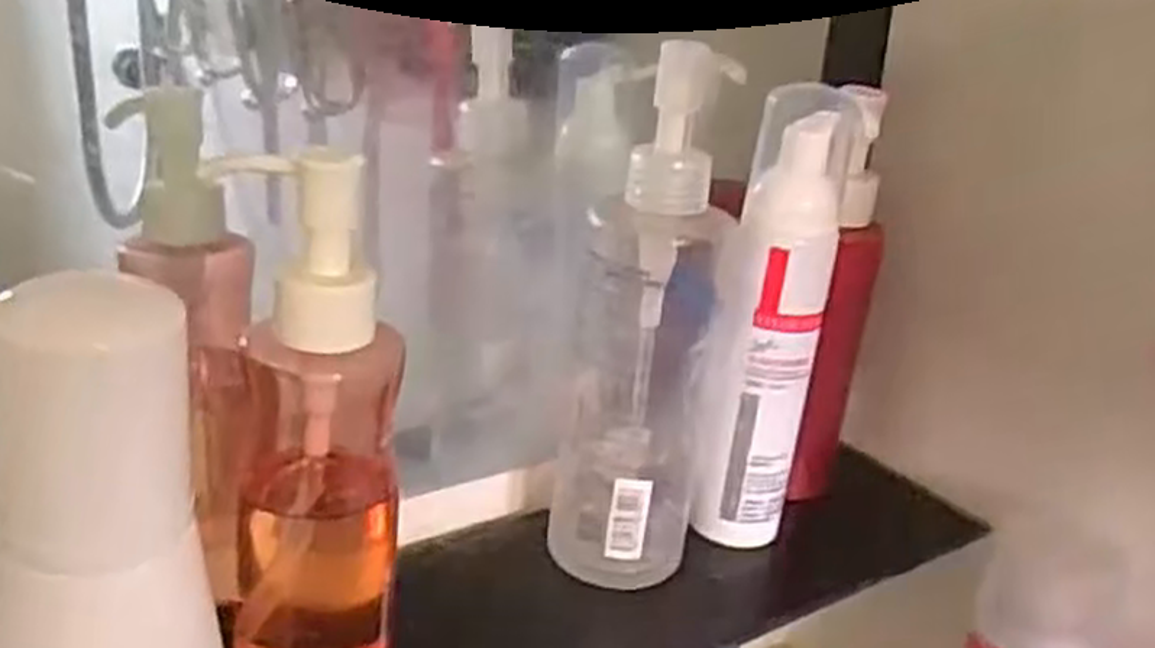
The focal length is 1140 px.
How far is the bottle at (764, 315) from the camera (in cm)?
41.9
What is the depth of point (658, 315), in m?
0.370
